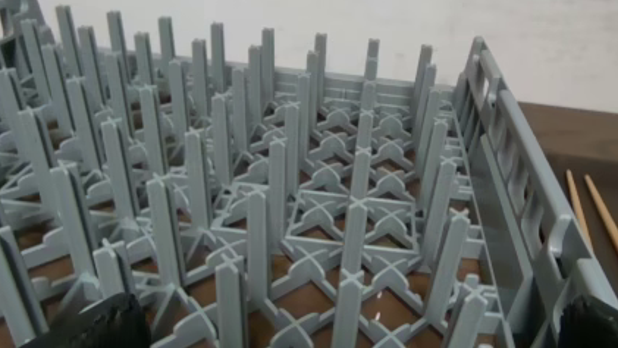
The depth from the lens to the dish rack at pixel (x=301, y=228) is 35 cm.
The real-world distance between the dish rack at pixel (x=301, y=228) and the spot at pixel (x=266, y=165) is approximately 8 cm.
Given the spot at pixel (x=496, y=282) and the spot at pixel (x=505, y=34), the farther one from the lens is the spot at pixel (x=505, y=34).
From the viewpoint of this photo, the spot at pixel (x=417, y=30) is 56 cm away.
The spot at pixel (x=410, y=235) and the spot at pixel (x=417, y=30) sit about 31 cm from each other.
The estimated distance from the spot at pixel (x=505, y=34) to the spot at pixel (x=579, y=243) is 40 cm.
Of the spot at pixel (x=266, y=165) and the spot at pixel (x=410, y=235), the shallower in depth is the spot at pixel (x=410, y=235).
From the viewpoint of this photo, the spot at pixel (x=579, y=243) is 22 cm away.
